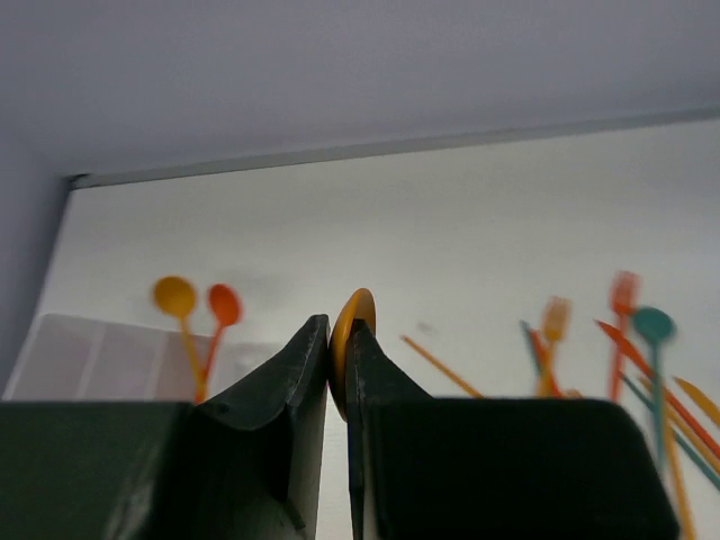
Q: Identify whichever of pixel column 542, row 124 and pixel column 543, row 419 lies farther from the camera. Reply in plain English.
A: Pixel column 542, row 124 lies farther out.
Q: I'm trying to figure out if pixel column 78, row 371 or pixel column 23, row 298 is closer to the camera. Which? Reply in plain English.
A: Pixel column 78, row 371, I think.
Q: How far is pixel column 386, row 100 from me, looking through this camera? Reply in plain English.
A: 57.3 cm.
